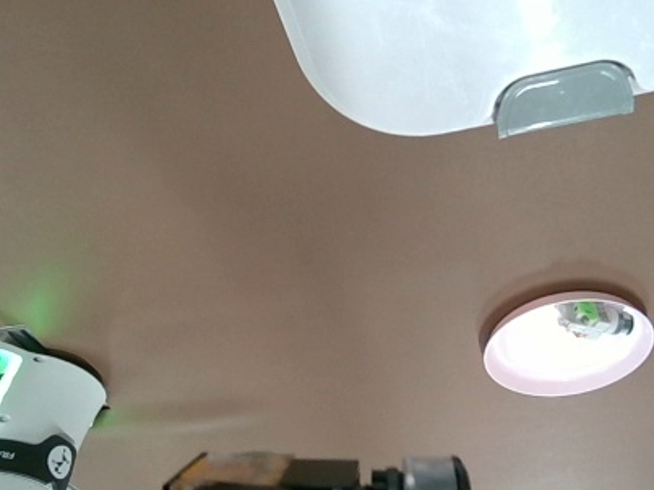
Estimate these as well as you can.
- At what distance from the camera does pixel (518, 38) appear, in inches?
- about 11.1 inches
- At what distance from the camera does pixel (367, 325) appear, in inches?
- about 27.0 inches
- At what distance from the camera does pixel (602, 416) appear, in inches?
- about 31.6 inches
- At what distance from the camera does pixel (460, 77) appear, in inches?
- about 11.7 inches
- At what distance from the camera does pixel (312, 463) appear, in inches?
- about 6.2 inches
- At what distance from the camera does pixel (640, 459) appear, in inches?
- about 35.3 inches
